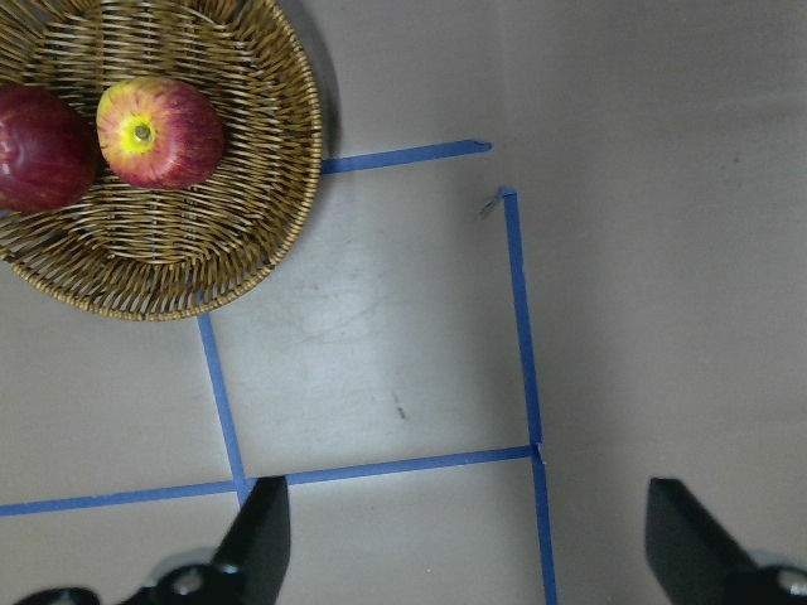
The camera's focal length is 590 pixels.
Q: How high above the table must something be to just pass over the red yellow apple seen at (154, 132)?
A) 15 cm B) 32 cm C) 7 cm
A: C
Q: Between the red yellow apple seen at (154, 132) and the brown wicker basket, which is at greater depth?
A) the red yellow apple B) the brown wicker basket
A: B
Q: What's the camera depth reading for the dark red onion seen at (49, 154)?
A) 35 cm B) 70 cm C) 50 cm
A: A
